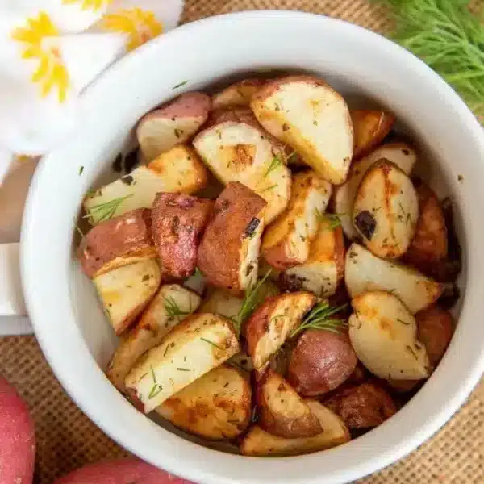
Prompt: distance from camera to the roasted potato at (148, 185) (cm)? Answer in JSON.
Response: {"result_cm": 46.4}

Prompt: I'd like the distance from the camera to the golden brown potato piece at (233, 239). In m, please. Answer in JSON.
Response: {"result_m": 0.440}

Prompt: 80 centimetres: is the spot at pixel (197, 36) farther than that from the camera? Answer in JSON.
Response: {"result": false}

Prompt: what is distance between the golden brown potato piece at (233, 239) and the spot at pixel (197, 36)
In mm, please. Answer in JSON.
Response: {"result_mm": 73}

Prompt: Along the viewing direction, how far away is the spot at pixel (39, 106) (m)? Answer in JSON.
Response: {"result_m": 0.436}

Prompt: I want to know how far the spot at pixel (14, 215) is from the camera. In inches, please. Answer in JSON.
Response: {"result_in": 19.3}

